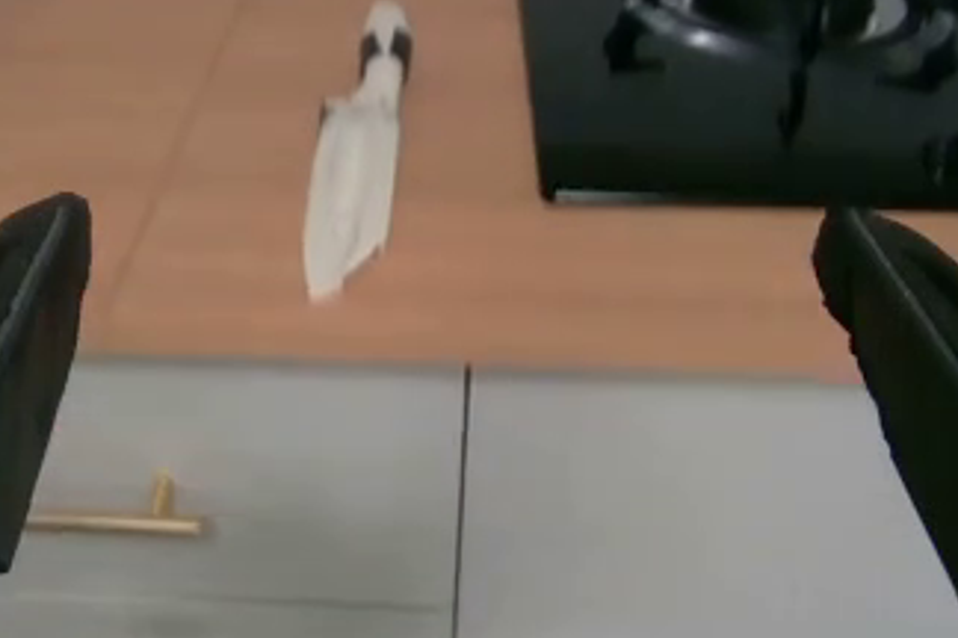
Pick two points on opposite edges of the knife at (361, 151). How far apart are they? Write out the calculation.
Actual span ≈ 3.7 cm
Opposite edges: (318, 146), (394, 156)
Span in the image = √((394 - 318)² + (156 - 146)²) = 77 px
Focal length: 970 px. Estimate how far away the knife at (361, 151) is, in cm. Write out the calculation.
Depth = focal length · actual span / span in the image = 970 · 3.7 / 77 = 46.6 cm
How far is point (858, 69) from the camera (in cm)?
51.1
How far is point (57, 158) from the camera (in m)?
0.462
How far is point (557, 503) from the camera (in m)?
0.451
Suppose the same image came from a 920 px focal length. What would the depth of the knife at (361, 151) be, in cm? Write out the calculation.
Depth = focal length · actual span / span in the image = 920 · 3.7 / 77 = 44.2 cm
